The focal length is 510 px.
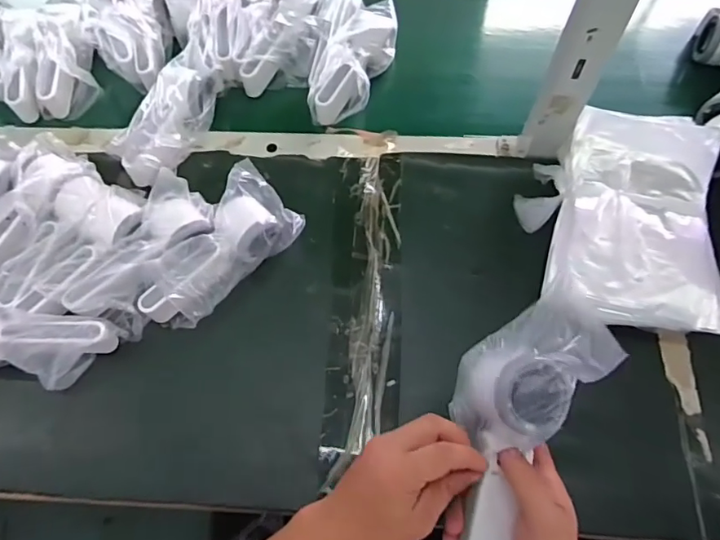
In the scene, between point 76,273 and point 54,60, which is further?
point 54,60

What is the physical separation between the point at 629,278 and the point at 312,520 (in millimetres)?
357

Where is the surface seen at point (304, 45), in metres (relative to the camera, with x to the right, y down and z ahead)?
(-0.075, -0.298, 0.681)

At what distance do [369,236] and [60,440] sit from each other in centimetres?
38.3

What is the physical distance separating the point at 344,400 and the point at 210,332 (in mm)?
172

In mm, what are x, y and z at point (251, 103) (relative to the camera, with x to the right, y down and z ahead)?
(-157, -239, 733)

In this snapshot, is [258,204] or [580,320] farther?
[258,204]

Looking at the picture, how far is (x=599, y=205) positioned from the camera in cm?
52.2

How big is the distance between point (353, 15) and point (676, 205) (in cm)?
44.8

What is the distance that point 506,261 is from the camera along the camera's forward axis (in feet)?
1.84

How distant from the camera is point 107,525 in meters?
1.10

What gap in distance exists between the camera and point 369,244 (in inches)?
22.56

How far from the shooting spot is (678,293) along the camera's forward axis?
49.0cm

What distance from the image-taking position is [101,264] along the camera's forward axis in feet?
1.74

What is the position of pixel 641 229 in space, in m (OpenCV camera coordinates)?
(0.274, -0.039, 0.506)

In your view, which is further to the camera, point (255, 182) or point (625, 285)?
point (255, 182)

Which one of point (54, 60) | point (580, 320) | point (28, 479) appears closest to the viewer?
point (580, 320)

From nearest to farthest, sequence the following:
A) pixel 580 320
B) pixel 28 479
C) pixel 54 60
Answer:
1. pixel 580 320
2. pixel 28 479
3. pixel 54 60

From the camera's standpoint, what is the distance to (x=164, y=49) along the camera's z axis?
69.7cm

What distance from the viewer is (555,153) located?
58.7cm

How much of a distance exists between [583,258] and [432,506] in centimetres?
28.3

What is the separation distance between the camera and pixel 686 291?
1.603 ft

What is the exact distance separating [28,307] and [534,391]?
48.6cm
